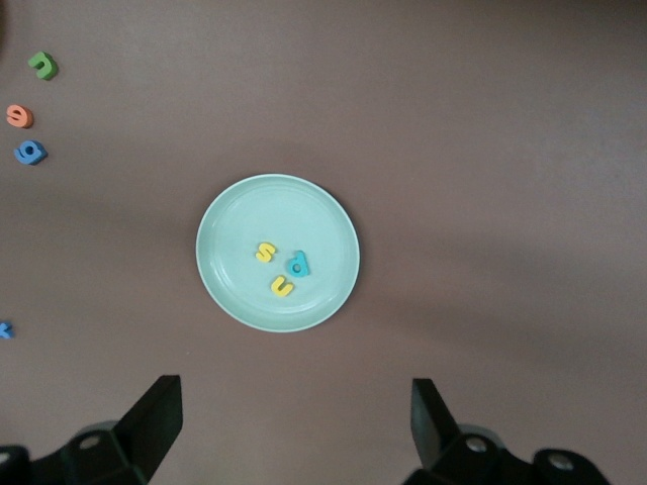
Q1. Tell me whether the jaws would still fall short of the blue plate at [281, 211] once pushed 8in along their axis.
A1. yes

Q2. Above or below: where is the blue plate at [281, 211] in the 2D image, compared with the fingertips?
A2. above

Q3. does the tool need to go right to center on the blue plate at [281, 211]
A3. no

